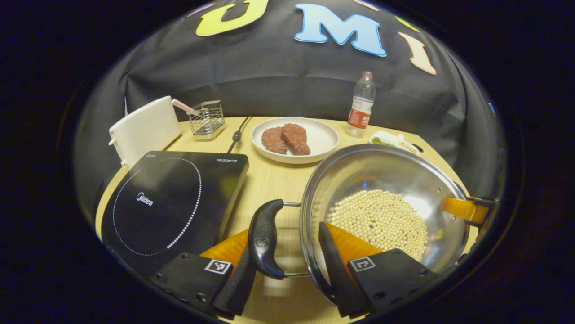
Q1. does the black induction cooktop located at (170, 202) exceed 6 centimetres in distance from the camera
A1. yep

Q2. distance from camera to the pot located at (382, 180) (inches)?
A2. 8.8

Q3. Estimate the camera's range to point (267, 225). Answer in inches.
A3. 4.3

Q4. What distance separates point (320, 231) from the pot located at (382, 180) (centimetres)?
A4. 17.8

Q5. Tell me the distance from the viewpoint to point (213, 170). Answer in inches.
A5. 7.8

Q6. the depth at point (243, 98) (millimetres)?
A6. 458

